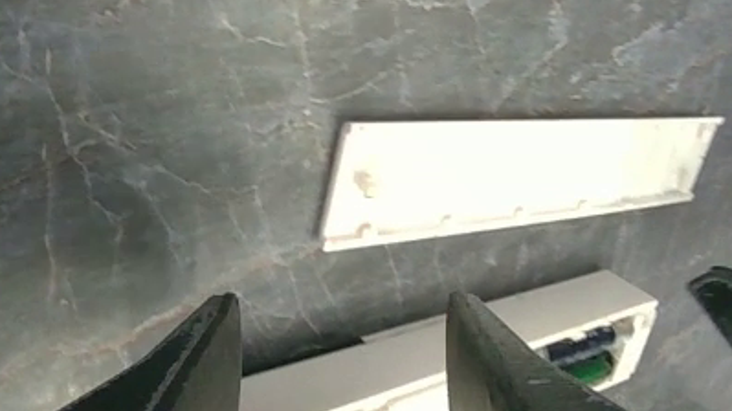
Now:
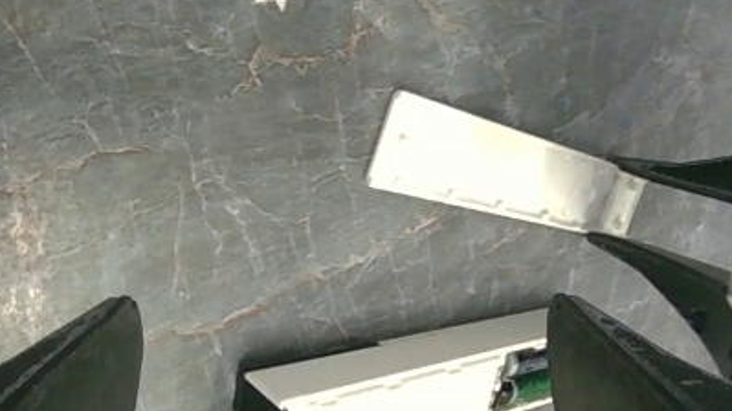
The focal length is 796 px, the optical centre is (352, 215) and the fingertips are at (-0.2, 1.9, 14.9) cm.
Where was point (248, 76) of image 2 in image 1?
out of view
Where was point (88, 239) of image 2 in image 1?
out of view
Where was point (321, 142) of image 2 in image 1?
[274, 76]
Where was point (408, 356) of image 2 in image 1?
[395, 366]
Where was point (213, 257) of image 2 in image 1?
[111, 250]
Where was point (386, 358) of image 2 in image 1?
[367, 369]
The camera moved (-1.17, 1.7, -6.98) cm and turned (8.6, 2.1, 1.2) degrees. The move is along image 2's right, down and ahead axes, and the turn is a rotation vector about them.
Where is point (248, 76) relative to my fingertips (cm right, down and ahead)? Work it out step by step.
In image 1: out of view, so can't triangulate
Estimated depth ≈ 19.6 cm
Right of the camera = (x - centre x) · depth / focal length = (248 - 352) · 19.6 / 796 = -2.6 cm
Down from the camera = (y - centre y) · depth / focal length = (76 - 215) · 19.6 / 796 = -3.4 cm
From the fingertips = (right, down, depth) - fingertips = (-2.6, -3.4, 19.6) - (-0.2, 1.9, 14.9) = (-2.4, -5.3, 4.7) cm
Between the fingers? no
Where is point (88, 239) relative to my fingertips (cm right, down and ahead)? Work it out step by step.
In image 1: out of view, so can't triangulate
Estimated depth ≈ 18.4 cm
Right of the camera = (x - centre x) · depth / focal length = (88 - 352) · 18.4 / 796 = -6.1 cm
Down from the camera = (y - centre y) · depth / focal length = (239 - 215) · 18.4 / 796 = 0.6 cm
From the fingertips = (right, down, depth) - fingertips = (-6.1, 0.6, 18.4) - (-0.2, 1.9, 14.9) = (-5.9, -1.3, 3.5) cm
Between the fingers? no
